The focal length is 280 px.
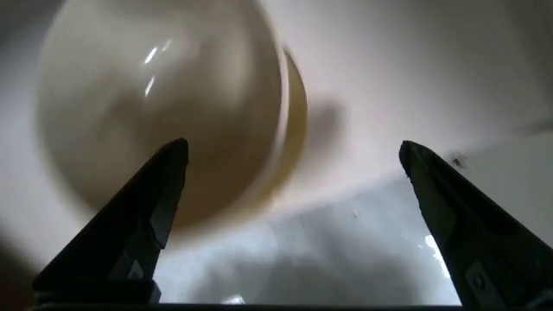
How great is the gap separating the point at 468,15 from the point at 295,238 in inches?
21.37

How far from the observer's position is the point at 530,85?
0.18 m

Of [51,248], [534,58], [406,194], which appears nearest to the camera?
[534,58]

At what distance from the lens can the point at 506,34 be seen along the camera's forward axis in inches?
7.17

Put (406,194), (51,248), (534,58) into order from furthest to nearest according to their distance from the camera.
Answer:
(406,194), (51,248), (534,58)

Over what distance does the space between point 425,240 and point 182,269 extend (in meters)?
0.56

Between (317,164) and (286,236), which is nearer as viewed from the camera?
(317,164)

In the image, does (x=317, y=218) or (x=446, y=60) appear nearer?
(x=446, y=60)

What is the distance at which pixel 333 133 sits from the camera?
20.8 cm

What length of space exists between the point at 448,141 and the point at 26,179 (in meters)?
0.37

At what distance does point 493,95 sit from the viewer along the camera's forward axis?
18.3 centimetres

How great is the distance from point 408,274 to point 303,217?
0.806ft

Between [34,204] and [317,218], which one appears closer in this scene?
[34,204]

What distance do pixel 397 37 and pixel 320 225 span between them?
1.623 ft

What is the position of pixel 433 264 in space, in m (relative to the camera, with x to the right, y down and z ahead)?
(0.325, 0.224, 0.584)

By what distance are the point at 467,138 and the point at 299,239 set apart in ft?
1.65

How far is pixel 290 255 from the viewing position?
0.65m

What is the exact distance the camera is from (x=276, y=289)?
65.5cm

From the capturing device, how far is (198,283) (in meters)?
0.70

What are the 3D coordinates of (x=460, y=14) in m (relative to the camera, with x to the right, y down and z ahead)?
(0.124, -0.095, 0.188)

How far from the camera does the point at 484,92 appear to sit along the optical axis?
7.26 inches

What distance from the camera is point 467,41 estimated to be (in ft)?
0.61

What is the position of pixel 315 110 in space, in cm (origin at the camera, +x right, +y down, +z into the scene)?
(3.0, -3.4, 21.0)
